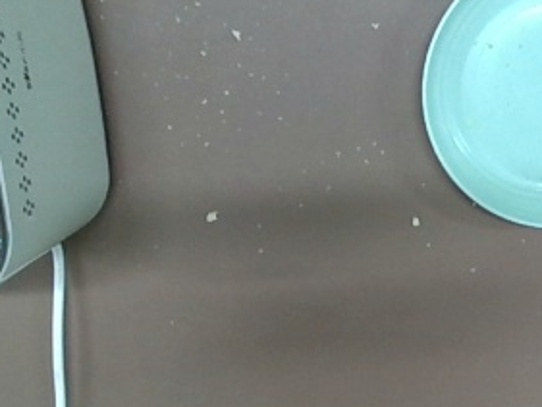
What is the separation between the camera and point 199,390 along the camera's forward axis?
0.603m

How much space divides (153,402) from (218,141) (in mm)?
215

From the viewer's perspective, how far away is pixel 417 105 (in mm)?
529

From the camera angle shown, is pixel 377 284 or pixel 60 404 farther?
pixel 60 404

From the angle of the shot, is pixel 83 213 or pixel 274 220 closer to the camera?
pixel 83 213

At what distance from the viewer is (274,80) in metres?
0.538

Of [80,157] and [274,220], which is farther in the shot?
[274,220]

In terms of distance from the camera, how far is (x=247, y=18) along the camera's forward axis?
530 mm

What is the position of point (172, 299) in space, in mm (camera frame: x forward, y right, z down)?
(587, -72, 73)

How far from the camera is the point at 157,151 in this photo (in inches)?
22.08

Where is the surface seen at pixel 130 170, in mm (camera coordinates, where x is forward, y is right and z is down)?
(567, -100, -24)

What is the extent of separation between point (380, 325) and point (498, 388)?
0.108 metres

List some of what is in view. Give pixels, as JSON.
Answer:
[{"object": "white cord", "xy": [60, 371]}]

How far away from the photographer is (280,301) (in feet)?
1.895

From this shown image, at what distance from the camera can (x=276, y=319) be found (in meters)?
0.581

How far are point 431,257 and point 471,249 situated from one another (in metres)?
0.031

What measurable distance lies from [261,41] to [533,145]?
0.209 m

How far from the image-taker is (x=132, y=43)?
1.785 ft
